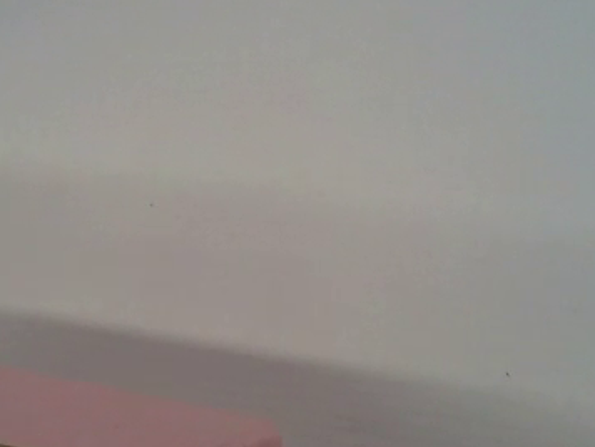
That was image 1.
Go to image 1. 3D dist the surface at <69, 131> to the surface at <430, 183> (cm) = 18
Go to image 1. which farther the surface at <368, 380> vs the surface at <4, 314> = surface at <4, 314>
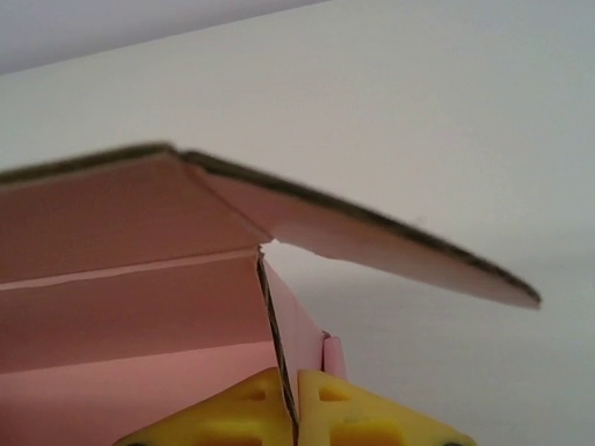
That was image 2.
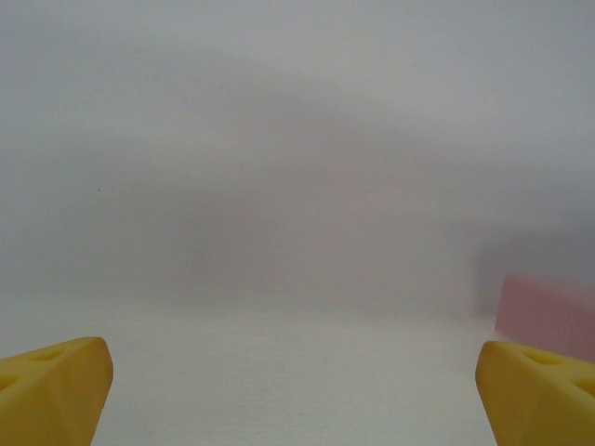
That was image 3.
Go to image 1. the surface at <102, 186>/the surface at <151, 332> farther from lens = surface at <102, 186>
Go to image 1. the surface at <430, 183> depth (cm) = 26
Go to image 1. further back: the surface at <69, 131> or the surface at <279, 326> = surface at <69, 131>
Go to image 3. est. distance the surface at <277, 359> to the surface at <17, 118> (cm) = 23
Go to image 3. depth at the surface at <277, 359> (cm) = 23
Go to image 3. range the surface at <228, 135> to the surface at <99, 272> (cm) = 13
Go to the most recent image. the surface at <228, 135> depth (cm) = 27
